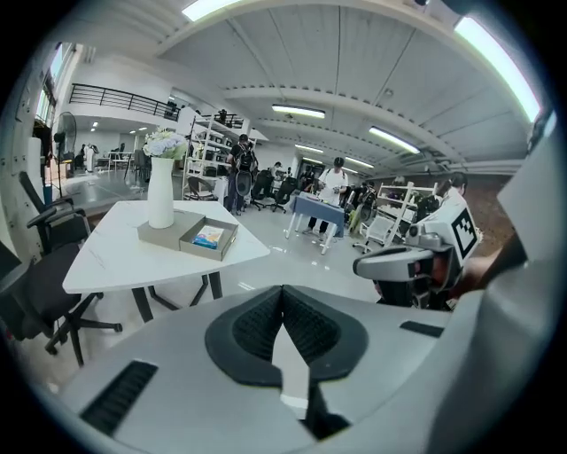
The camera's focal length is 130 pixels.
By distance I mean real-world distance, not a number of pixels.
Length of the straight line joining the spot at column 168, row 211 and the spot at column 310, row 227? Tell me briefly.
That's roughly 2.77 m.
The spot at column 322, row 106 is how far from the spot at column 336, row 121? Tell me briefly.
0.75 m or so.
Depth to the spot at column 336, row 121, please. Tell me briefly.
I'd say 2.92 m.
Distance of the spot at column 214, row 246 relative to the spot at column 210, row 262? Tell me briefly.
Close to 0.07 m.
In this photo, does the spot at column 310, row 227 lie less than 7 m from the point the shot was taken from? Reply YES or NO.
YES
Estimate the distance from the camera to the spot at column 214, row 246. Tell me briefly.
The depth is 0.44 m.
Which would the camera see as farther away: the spot at column 168, row 211 or the spot at column 322, row 106? Tell me briefly.
the spot at column 322, row 106
What's the distance to the spot at column 210, row 262 from the camera position? Tell me briefly.
The spot at column 210, row 262 sits about 0.39 m away.
